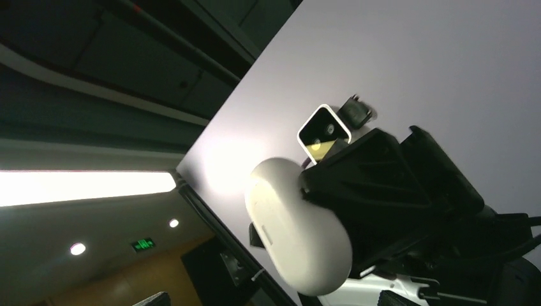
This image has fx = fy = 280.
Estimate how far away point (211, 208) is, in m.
0.851
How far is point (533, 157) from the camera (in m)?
0.576
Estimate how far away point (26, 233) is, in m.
2.069
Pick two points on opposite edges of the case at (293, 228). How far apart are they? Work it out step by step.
True size ≈ 3.5 cm
Opposite edges: (264, 246), (327, 209)
Size in the image = √((327 - 264)² + (246 - 209)²) = 73 px
